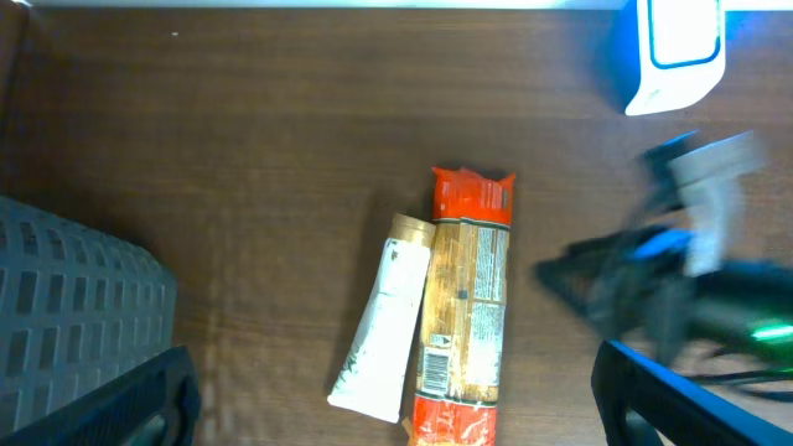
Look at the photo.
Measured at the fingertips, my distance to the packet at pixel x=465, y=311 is 32.6 cm.
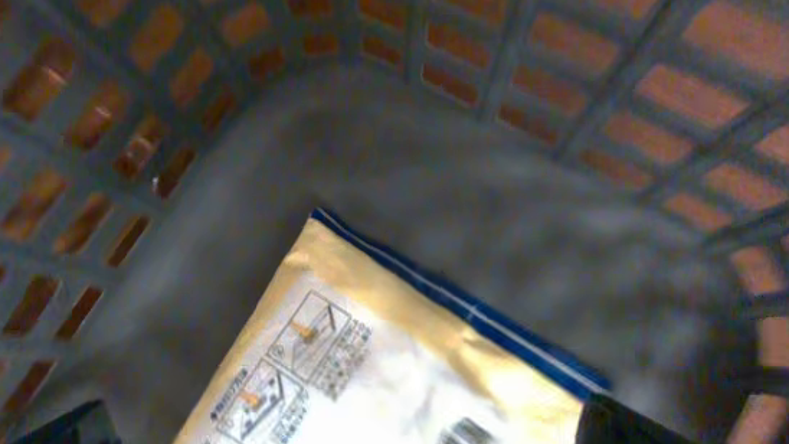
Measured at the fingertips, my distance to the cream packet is 9.2 cm.
